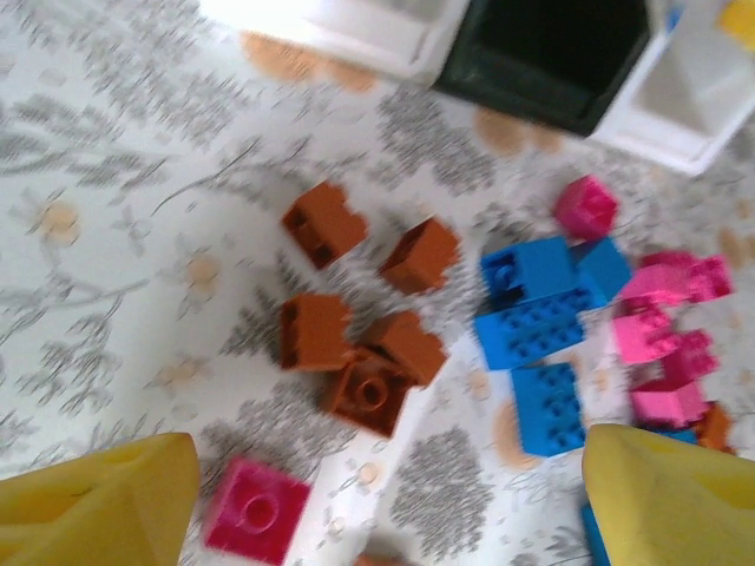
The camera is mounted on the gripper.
Prompt: Suppose you drive the end effector forward by 110 mm. Would you still come up short of the magenta-pink lego near (x=658, y=283)?
Response: yes

Prompt: How far does the pink lego near (x=585, y=211) sit from the gripper fingertips? Measure in millimeters. Reply in plain English.
Response: 259 mm, roughly.

Prompt: left or right to line up w/ the orange-brown brick near (x=426, y=252)? Reply in plain English.
Response: Going by the photo, right.

Prompt: Does reaching the magenta-pink lego near (x=658, y=283) mean moving the hand left or right? Reply in plain English.
Response: Right for the magenta-pink lego near (x=658, y=283).

Prompt: Approach-axis distance from fingertips to the orange-brown brick near (x=426, y=252), please. Measure in millimeters. Reply in plain English.
Response: Still 136 mm.

